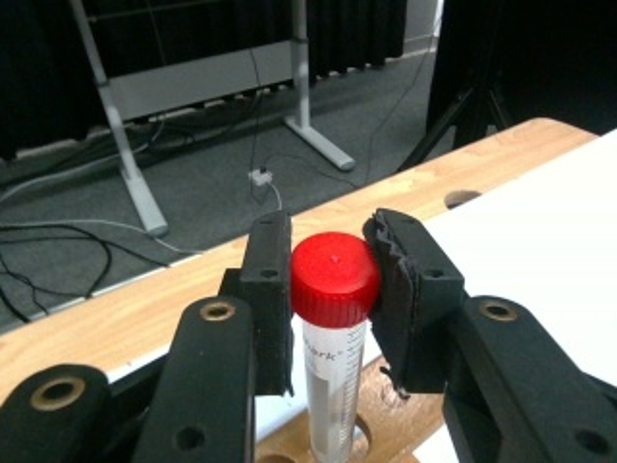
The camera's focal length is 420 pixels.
**Which one's further back, pixel (195, 89) or pixel (282, 328)?**
That's pixel (195, 89).

**Give me the depth of the red cap. I need it in meters. Round it.**
Estimated at 0.09 meters.

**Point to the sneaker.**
This photo doesn't show any sneaker.

**Is the wooden rack further away from the camera than pixel (486, 394)? Answer yes or no.**
Yes.

**Along the viewing direction, how far away is pixel (600, 139), in meters? Round it.**
Roughly 0.50 meters from the viewpoint.

